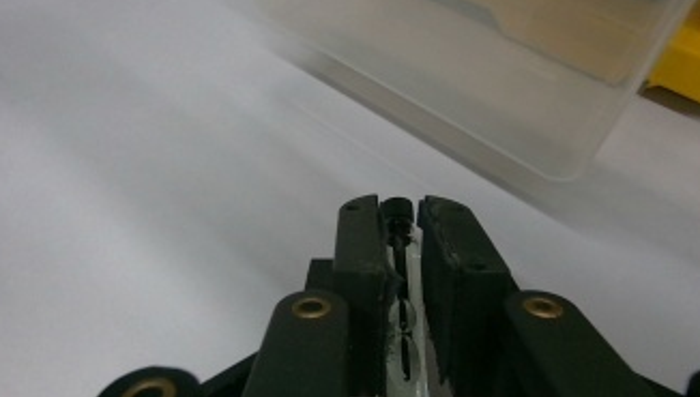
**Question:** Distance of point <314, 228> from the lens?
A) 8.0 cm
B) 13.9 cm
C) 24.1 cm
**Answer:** B

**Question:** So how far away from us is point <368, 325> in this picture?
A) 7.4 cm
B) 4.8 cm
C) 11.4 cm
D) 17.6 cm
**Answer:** A

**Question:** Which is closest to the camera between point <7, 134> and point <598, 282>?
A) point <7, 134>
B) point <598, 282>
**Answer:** B

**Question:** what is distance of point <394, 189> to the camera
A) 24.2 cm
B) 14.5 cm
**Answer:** B

